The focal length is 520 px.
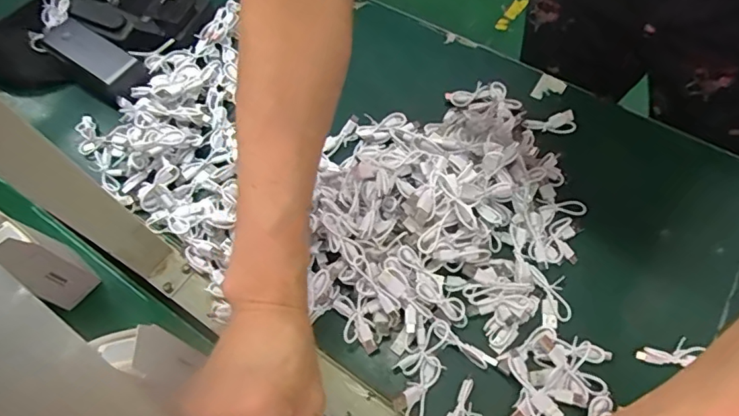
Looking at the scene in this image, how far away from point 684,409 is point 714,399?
0.055ft

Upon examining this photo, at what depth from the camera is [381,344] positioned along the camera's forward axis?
0.472m

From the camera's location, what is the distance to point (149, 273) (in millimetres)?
527

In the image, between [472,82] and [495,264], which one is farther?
[472,82]

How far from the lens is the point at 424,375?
0.453 m

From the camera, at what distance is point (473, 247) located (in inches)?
18.71

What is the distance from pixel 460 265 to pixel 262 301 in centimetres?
19.6

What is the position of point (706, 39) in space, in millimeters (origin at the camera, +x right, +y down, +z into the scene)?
(357, -178, 537)

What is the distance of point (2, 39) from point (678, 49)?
79.5cm

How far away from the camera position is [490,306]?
1.525 ft

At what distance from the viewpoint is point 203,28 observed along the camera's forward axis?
665mm

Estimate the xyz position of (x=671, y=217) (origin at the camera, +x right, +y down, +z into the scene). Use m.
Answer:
(0.297, 0.009, 0.504)

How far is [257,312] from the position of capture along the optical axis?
1.187 ft

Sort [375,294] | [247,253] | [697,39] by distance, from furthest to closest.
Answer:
[697,39], [375,294], [247,253]

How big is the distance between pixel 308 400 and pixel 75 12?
0.582 metres

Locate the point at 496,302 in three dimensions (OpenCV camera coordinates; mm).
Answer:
(114, 84, 464)

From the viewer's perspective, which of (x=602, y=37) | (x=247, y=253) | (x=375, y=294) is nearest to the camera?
(x=247, y=253)

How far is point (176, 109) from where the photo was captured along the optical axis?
1.922 feet

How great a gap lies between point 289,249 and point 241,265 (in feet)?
0.116

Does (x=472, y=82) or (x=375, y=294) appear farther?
(x=472, y=82)

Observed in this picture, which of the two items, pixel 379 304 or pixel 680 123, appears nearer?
pixel 379 304

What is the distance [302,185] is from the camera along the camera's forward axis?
0.370 metres

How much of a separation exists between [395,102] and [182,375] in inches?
15.25
